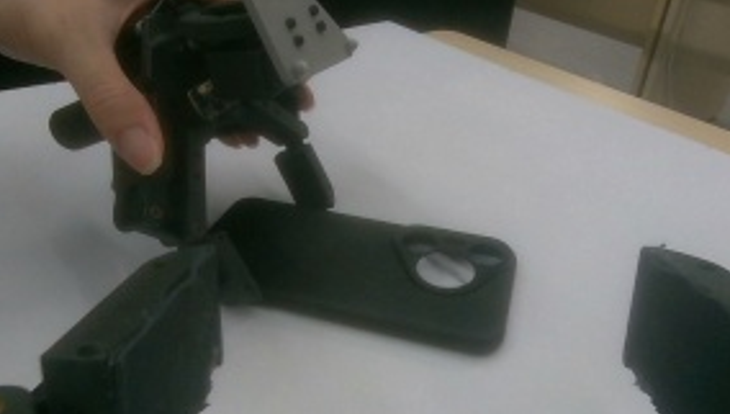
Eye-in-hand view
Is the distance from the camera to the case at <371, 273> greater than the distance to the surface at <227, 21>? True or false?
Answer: True
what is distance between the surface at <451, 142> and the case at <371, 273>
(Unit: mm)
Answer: 175 mm
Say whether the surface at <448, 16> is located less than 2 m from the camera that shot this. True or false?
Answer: True
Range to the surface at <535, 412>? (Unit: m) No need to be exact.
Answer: 0.22 m
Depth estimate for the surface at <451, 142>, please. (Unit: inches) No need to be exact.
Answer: 17 in
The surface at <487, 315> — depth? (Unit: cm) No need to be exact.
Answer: 26 cm
